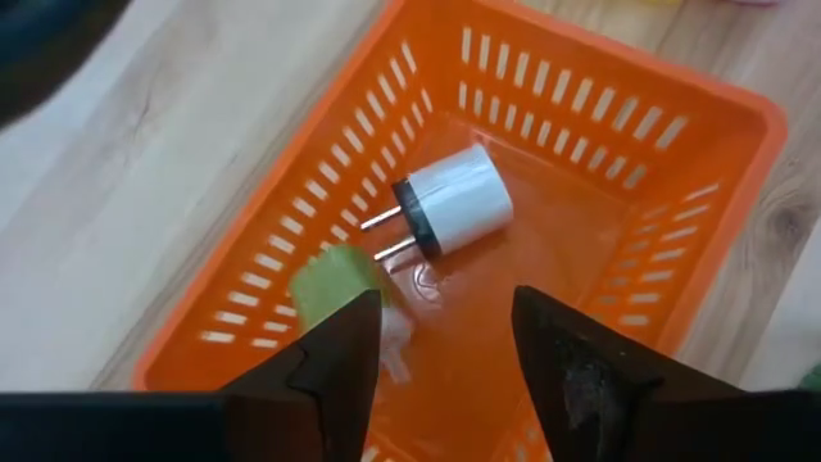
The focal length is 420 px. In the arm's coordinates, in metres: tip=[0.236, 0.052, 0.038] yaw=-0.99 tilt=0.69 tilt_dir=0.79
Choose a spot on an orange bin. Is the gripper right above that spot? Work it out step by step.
Orange bin: pixel (666, 141)
Spot straight below the gripper: (463, 327)
Gap right in the picture ≈ 0.066 m
Gap up in the picture ≈ 0.049 m
Picture right, in the arm's axes = (cos(yaw), sin(yaw)) = (cos(-0.99), sin(-0.99)) = (0.549, -0.836)
Picture up, in the arm's axes = (-sin(yaw), cos(yaw)) = (0.836, 0.549)
Move = gap right · picture right + gap up · picture up = 0.066 · (0.549, -0.836) + 0.049 · (0.836, 0.549) = (0.077, -0.028) m
Goal = tip + move = (0.236, 0.052) + (0.077, -0.028) = (0.313, 0.024) m
Length of the move = √(0.077² + (-0.028)²) = 0.082 m
Lined up (within 0.02 m)? 0.082 ≥ 0.02, so no
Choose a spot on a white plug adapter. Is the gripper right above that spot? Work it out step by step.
White plug adapter: pixel (448, 204)
Spot straight below the gripper: (463, 327)
Gap right in the picture ≈ -0.001 m
Gap up in the picture ≈ 0.035 m
Picture right, in the arm's axes = (cos(yaw), sin(yaw)) = (cos(-0.99), sin(-0.99)) = (0.549, -0.836)
Picture up, in the arm's axes = (-sin(yaw), cos(yaw)) = (0.836, 0.549)
Move = gap right · picture right + gap up · picture up = -0.001 · (0.549, -0.836) + 0.035 · (0.836, 0.549) = (0.029, 0.020) m
Goal = tip + move = (0.236, 0.052) + (0.029, 0.020) = (0.265, 0.072) m
Length of the move = √(0.029² + 0.020²) = 0.035 m
Lined up (within 0.02 m)? 0.035 ≥ 0.02, so no
